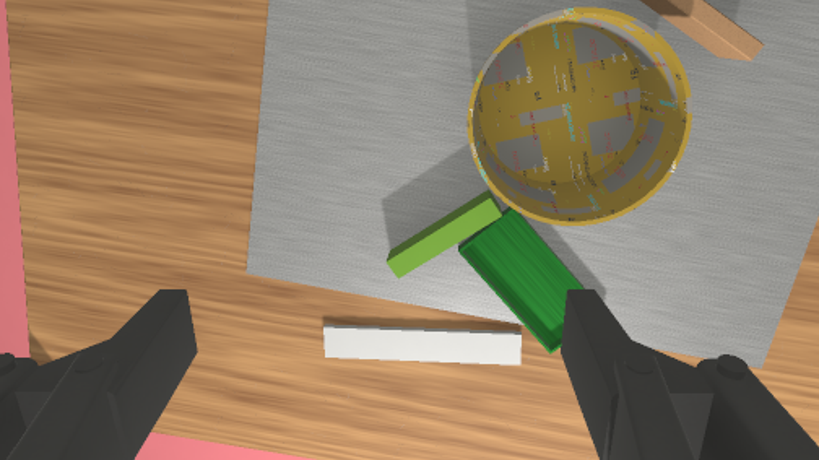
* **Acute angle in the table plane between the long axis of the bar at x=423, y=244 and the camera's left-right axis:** 35°
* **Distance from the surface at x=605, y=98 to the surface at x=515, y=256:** 0.129 metres
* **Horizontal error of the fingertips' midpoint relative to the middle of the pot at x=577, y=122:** 0.082 metres
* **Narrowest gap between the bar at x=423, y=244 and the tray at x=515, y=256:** 0.004 metres
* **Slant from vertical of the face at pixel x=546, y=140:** 90°
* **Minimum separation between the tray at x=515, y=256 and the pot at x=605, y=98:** 0.020 metres
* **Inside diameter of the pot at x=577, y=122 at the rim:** 0.117 metres
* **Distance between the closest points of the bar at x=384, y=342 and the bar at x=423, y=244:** 0.052 metres
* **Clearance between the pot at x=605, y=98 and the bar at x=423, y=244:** 0.018 metres
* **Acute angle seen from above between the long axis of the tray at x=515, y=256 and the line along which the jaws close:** 49°
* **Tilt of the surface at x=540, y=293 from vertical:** 90°
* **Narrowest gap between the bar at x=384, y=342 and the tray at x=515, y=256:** 0.008 metres
